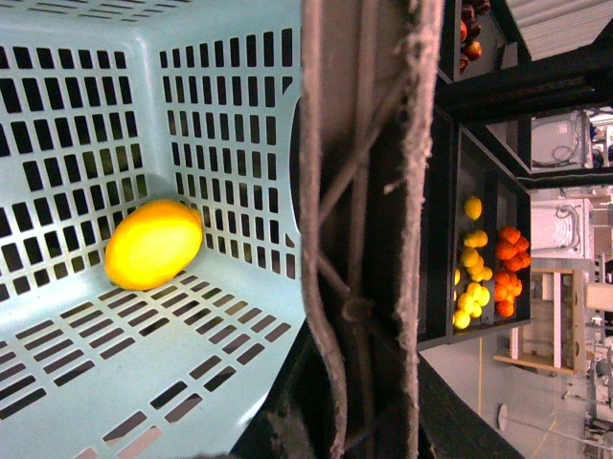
Query: Point <163, 248> is how far from the camera, in cm? No need to be exact. Write numbers in words.
Result: fifteen centimetres
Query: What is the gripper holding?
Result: Nothing that can be seen.
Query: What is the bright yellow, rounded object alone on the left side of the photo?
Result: It looks like a lemon.
Query: How far away from the viewer does the bright yellow lemon located at <152, 243> sit, in cm? No need to be exact. Write numbers in words.
Result: fifteen centimetres
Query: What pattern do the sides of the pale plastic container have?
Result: They have rows of small rounded slots.
